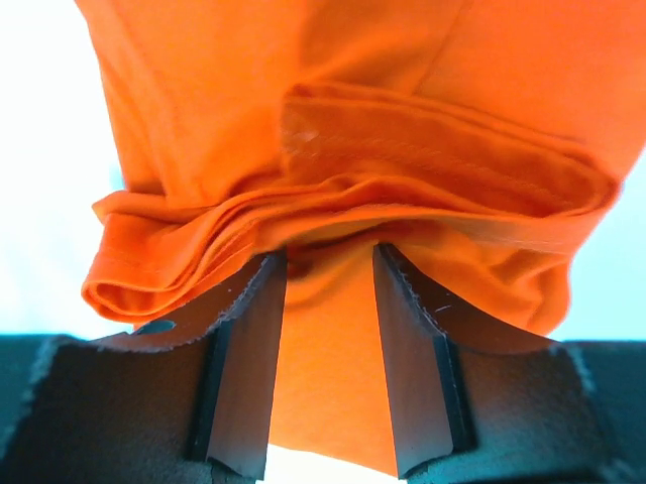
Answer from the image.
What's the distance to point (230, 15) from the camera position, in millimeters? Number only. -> 137
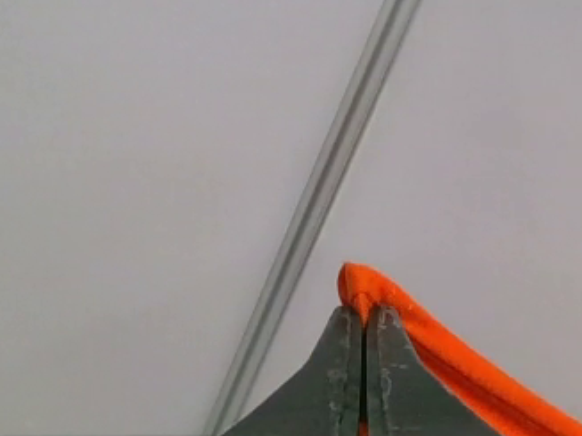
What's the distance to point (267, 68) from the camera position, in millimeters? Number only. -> 637
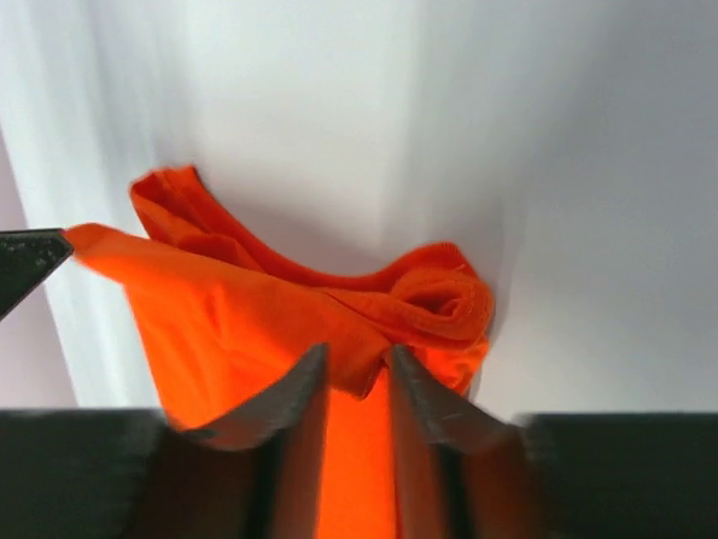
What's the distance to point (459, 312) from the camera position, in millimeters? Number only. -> 170
